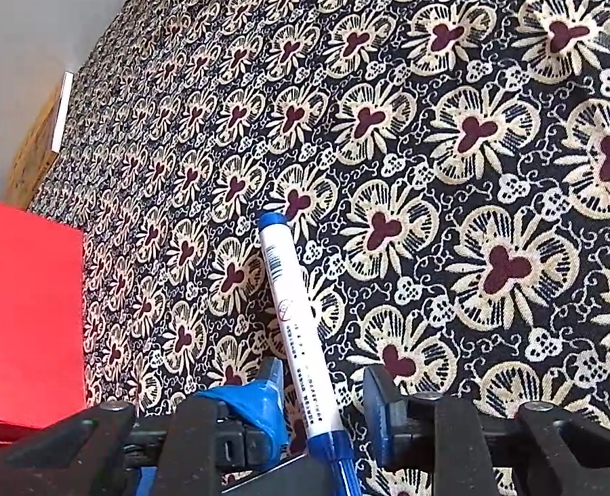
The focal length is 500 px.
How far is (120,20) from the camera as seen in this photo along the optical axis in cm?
59.9

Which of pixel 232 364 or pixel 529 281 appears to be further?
pixel 232 364

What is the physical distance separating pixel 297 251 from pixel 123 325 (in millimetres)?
166

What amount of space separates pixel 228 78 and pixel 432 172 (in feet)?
0.61

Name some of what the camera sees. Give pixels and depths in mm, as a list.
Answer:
- red box (4, 308): 327 mm
- floral-patterned cloth (533, 111): 153 mm

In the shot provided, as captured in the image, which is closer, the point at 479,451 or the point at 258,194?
the point at 479,451

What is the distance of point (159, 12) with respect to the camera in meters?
0.48

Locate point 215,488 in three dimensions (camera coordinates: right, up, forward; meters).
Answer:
(-0.013, -0.034, 0.065)

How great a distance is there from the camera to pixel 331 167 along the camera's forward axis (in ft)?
0.71

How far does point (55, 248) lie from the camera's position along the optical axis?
39.8 centimetres

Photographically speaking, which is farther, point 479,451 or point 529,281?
point 529,281

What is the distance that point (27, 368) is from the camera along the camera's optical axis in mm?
315

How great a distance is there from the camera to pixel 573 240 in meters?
0.13

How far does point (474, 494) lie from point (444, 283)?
10.8 centimetres

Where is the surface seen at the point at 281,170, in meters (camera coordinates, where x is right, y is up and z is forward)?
(-0.011, 0.037, 0.243)

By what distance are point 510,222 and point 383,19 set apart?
125 mm

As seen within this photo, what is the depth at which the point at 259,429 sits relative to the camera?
0.334ft

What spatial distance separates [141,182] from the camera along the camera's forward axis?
0.37m
